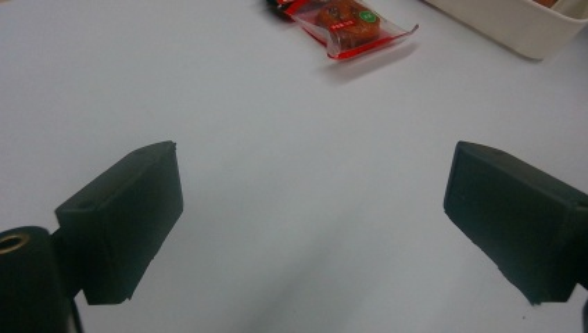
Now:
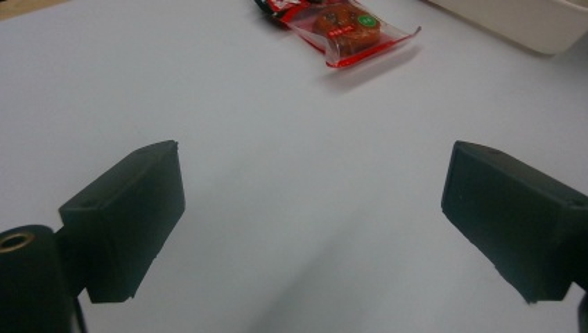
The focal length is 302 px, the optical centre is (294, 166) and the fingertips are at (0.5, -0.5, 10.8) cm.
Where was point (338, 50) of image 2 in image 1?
[339, 43]
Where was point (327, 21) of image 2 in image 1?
[330, 15]
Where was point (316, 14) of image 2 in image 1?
[320, 8]
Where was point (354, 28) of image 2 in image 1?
[355, 23]
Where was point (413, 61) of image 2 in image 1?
[411, 57]
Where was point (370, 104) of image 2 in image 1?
[368, 96]
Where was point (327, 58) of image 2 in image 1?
[329, 51]
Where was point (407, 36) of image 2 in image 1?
[404, 33]
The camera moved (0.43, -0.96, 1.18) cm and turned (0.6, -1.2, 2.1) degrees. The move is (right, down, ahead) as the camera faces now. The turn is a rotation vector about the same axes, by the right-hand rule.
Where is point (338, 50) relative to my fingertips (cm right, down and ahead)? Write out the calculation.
Same point in image 1: (339, 43)
Lens distortion: small
Without the rotation = (339, 43) rotated by (-0.6, 1.2, -2.1) degrees = (341, 45)
Disparity in y = 45 - 50 = -5 px, too small to triangulate
Depth ≈ 25.6 cm
Right of the camera = (x - centre x) · depth / focal length = (338 - 294) · 25.6 / 302 = 3.7 cm
Down from the camera = (y - centre y) · depth / focal length = (50 - 166) · 25.6 / 302 = -9.8 cm
From the fingertips = (right, down, depth) - fingertips = (3.7, -9.8, 25.6) - (0.5, -0.5, 10.8) = (3.2, -9.3, 14.8) cm
Would closing now pinch that exact spot? no
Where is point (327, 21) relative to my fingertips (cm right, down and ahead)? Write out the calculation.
Same point in image 1: (330, 15)
Lens distortion: small
Without the rotation = (330, 15) rotated by (-0.6, 1.2, -2.1) degrees = (331, 17)
Disparity in x = 331 - 327 = 4 px, too small to triangulate
Depth ≈ 27.5 cm
Right of the camera = (x - centre x) · depth / focal length = (327 - 294) · 27.5 / 302 = 3.0 cm
Down from the camera = (y - centre y) · depth / focal length = (21 - 166) · 27.5 / 302 = -13.2 cm
From the fingertips = (right, down, depth) - fingertips = (3.0, -13.2, 27.5) - (0.5, -0.5, 10.8) = (2.5, -12.7, 16.7) cm
Would closing now pinch that exact spot? no
